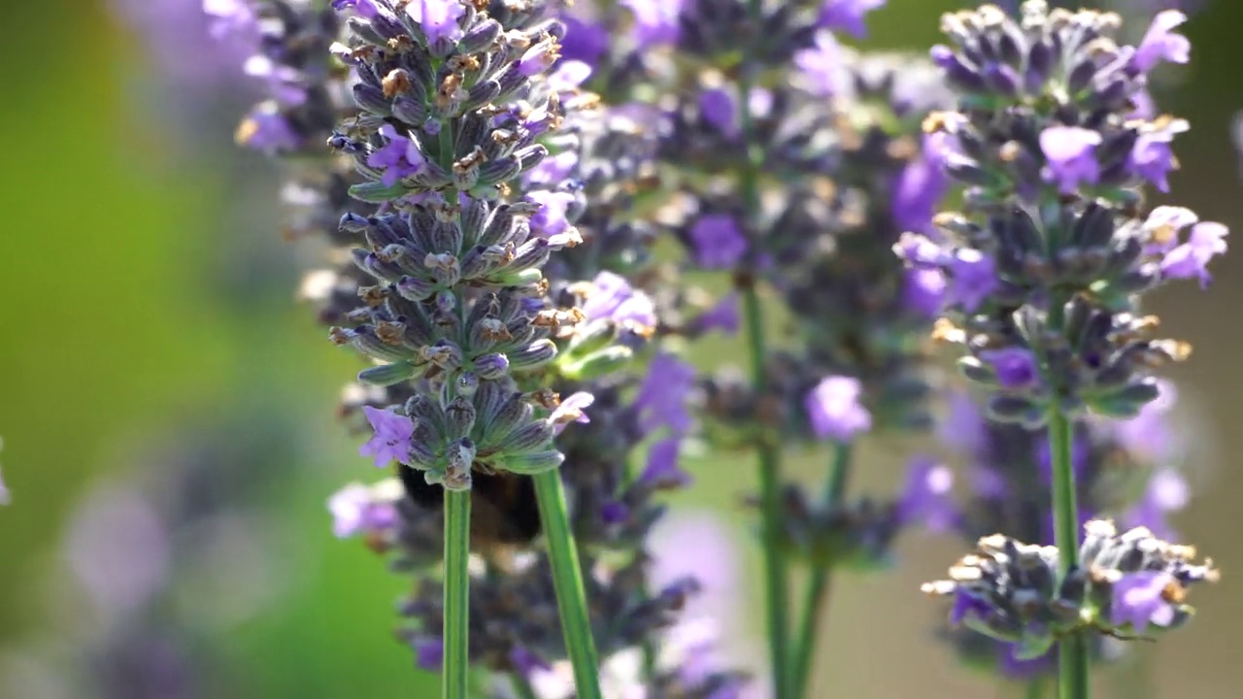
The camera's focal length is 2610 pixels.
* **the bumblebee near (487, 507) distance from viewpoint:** 0.23 m.
